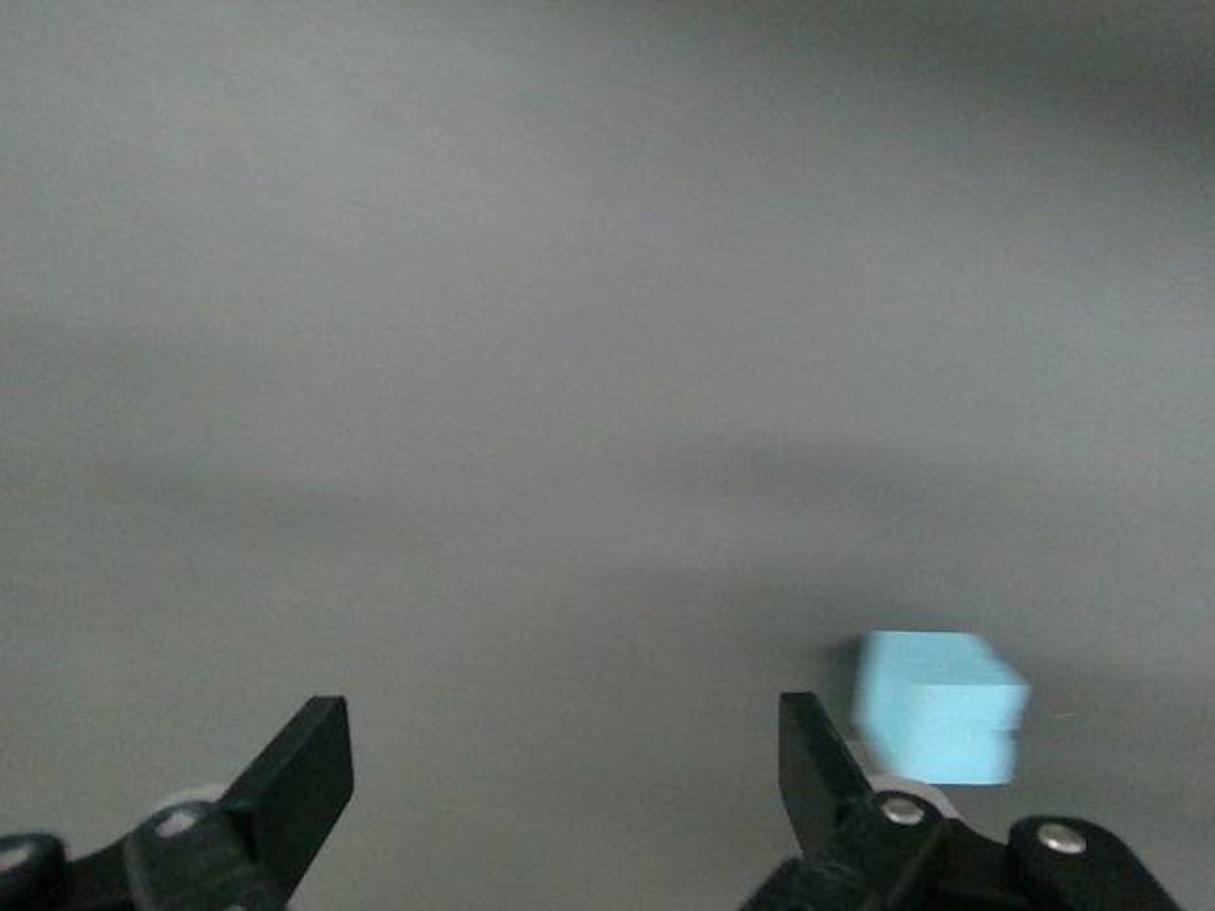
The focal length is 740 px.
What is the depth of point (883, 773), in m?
0.463
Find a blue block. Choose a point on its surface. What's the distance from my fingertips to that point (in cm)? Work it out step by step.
Where the fingertips would meet: at (567, 741), depth ≈ 16.4 cm
Blue block: at (938, 706), depth ≈ 39.3 cm
Forward = object depth - fingertip depth = 39.3 - 16.4 = 22.9 cm
Right of the fingertips ≈ 18.5 cm
Down from the fingertips ≈ 6.9 cm
Straight-line distance = sqrt(forward^2 + right^2 + down^2) = sqrt(22.9^2 + 18.5^2 + 6.9^2) = 30.2 cm
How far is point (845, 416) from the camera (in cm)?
40.9
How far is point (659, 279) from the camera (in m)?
0.389
